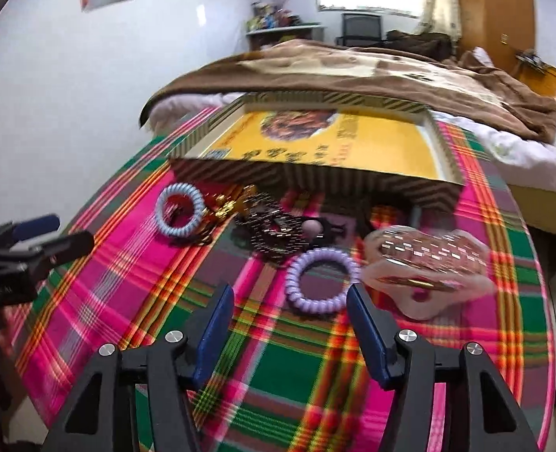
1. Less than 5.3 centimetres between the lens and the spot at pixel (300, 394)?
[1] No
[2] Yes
[1]
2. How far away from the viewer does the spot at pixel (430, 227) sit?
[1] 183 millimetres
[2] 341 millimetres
[1]
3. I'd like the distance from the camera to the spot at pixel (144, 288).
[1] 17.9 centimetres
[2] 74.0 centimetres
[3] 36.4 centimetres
[1]
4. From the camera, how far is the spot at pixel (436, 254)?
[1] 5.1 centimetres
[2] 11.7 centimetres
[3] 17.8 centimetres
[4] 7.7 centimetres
[2]
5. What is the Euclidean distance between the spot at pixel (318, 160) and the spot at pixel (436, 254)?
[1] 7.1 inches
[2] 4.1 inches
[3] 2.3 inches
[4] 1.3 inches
[1]
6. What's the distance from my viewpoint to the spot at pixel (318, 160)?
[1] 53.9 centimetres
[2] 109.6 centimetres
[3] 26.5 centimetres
[3]
